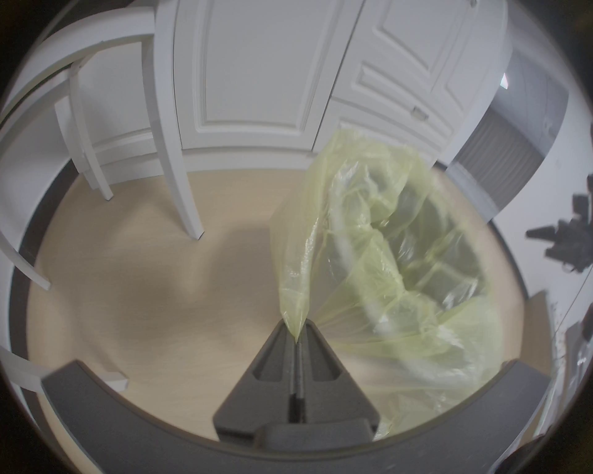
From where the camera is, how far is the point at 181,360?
183 millimetres

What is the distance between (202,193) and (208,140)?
0.150 meters

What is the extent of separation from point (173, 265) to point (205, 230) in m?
0.104

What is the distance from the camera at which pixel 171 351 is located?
185 millimetres

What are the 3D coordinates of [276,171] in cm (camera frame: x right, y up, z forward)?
(-6.7, 22.9, 52.7)

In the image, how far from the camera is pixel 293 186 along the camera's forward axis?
49.8 cm

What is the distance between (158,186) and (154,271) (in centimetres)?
27.8

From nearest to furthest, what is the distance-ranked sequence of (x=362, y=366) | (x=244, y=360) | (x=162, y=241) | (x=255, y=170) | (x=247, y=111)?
(x=244, y=360) → (x=362, y=366) → (x=162, y=241) → (x=247, y=111) → (x=255, y=170)

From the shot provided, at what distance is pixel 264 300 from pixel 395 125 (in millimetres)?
716

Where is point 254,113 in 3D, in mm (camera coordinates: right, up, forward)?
(-110, 328, 348)

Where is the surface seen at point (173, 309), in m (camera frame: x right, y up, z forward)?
(-0.217, -0.127, 0.226)

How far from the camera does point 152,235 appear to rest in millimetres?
288

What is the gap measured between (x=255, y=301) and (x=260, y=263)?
78mm

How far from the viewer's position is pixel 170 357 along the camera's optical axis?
179 mm

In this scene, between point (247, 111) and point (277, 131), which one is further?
point (277, 131)

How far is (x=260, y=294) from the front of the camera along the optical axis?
0.940 ft

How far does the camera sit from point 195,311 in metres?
0.236

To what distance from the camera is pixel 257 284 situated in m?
0.296

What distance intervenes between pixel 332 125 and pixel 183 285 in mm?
579

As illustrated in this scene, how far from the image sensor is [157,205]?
1.099 feet

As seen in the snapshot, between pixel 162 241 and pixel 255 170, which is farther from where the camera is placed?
pixel 255 170

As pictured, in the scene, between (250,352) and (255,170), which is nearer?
(250,352)

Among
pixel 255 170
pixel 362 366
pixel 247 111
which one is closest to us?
pixel 362 366
